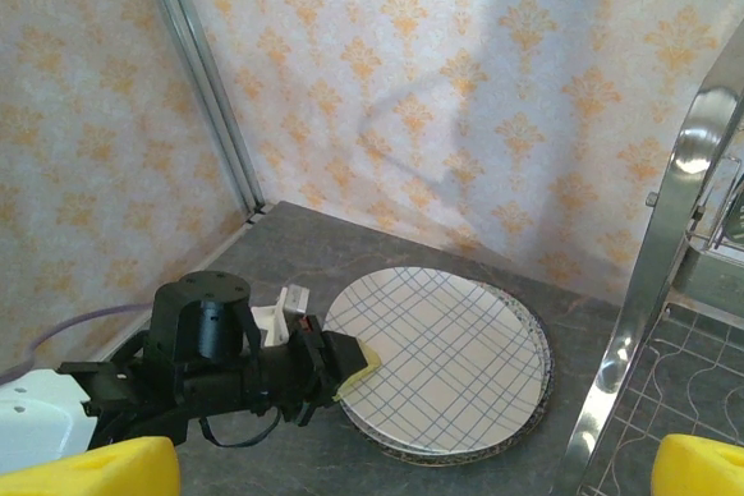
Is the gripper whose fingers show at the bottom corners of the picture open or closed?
That gripper is open, with its two fingers wide apart.
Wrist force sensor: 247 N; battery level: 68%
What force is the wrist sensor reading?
The wrist force sensor is reading 247 N.
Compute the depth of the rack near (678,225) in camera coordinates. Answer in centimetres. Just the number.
27.2
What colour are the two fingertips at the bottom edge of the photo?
Yellow
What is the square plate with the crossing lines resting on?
The plate with the crossing lines is round, not square, and it rests on another plate with a speckled rim.
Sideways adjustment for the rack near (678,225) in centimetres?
right 14.4
